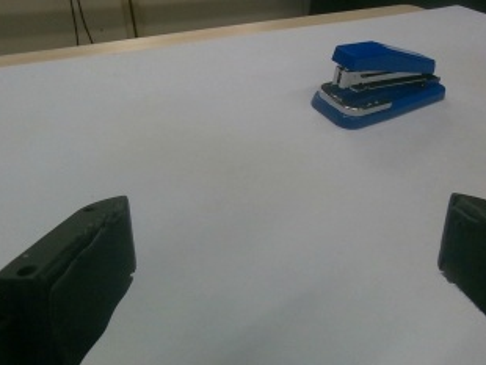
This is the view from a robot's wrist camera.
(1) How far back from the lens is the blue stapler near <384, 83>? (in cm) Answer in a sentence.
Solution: In camera coordinates, the blue stapler near <384, 83> has a depth of 29.5 cm.
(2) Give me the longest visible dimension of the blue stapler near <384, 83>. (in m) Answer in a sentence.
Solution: A ruler laid along the blue stapler near <384, 83> would read about 0.115 m.
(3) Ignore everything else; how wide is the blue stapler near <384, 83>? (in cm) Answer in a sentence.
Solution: To fit around the blue stapler near <384, 83>, the fingers should spread 6.5 cm.
